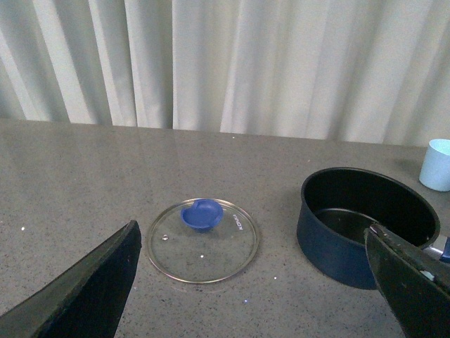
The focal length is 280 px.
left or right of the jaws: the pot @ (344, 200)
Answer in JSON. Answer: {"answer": "right"}
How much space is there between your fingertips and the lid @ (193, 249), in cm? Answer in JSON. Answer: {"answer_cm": 32.1}
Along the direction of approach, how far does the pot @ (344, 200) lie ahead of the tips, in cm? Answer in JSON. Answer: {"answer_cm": 30.5}
